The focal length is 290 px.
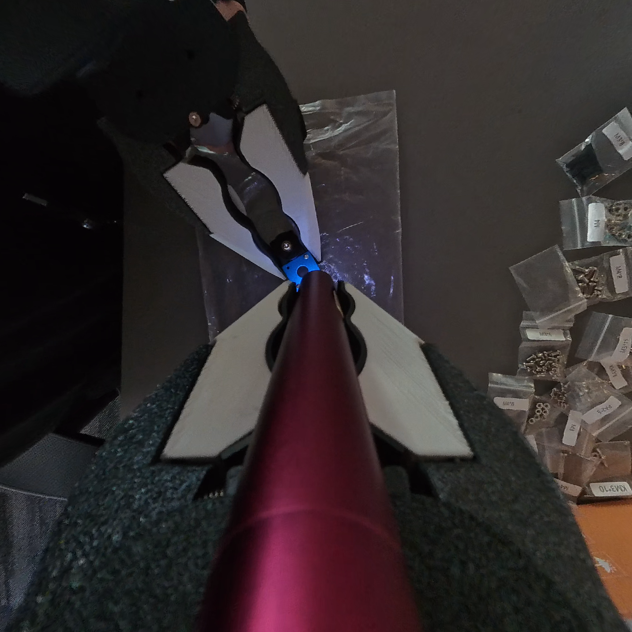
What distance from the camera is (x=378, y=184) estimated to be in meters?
0.244

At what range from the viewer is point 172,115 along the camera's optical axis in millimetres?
145

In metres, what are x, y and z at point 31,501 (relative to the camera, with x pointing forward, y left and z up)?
(1.231, 1.173, -0.764)

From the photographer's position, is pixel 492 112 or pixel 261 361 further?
pixel 492 112

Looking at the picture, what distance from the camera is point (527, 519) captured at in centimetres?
5.2

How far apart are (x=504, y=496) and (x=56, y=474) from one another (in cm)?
53.5

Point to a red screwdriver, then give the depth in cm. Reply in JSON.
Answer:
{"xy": [311, 458], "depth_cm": 4.6}

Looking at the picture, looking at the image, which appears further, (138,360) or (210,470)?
(138,360)

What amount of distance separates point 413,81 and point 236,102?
6.29 inches

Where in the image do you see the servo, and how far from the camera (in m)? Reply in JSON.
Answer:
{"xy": [286, 247], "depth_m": 0.207}

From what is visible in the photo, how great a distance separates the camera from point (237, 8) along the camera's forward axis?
14.9 centimetres

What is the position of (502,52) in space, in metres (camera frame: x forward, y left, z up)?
(0.224, -0.143, 0.202)

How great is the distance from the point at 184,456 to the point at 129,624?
1.04 inches

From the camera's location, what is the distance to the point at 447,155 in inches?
9.32

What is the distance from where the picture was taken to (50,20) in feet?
0.219

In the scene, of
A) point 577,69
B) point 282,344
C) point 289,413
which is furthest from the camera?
point 577,69

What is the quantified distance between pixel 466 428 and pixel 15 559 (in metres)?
2.056

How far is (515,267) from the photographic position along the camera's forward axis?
0.243 metres

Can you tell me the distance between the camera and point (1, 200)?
181 millimetres
